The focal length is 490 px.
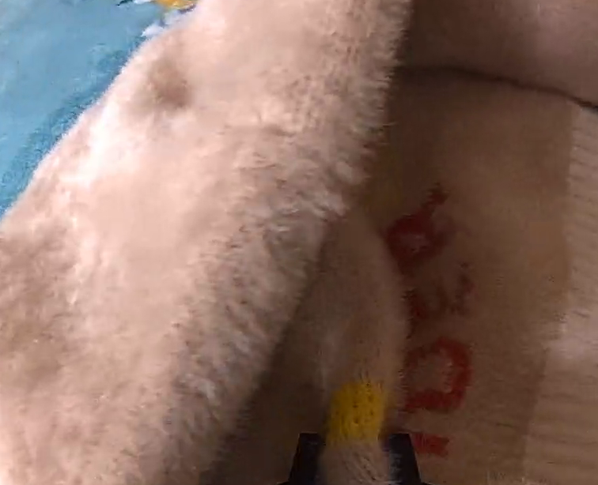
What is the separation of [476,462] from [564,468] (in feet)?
0.099

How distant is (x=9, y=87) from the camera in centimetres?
31.4

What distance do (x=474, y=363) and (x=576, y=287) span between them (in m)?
0.046

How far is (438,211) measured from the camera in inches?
6.58

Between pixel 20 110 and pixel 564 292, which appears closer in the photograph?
pixel 564 292

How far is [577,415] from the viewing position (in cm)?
13.1

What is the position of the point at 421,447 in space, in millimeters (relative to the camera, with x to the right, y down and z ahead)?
(37, 62, 136)

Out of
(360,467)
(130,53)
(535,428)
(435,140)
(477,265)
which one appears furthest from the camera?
(130,53)

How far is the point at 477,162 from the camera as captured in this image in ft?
0.560

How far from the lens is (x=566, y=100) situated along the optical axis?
0.172 meters

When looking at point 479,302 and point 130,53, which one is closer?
point 479,302

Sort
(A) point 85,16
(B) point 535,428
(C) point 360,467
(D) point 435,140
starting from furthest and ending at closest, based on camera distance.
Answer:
(A) point 85,16, (D) point 435,140, (B) point 535,428, (C) point 360,467

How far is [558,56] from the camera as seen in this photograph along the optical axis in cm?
15.4

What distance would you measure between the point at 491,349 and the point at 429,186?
0.063 m

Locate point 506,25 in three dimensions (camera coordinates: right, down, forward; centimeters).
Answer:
(7.2, -8.2, 15.3)

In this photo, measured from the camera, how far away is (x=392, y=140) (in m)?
0.182

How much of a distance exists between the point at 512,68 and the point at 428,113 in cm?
3.9

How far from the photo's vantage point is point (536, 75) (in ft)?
0.549

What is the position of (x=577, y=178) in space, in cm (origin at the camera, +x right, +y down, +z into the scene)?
(10.3, -2.8, 16.1)

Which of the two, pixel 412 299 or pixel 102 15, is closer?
pixel 412 299

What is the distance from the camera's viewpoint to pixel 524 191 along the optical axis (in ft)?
0.535
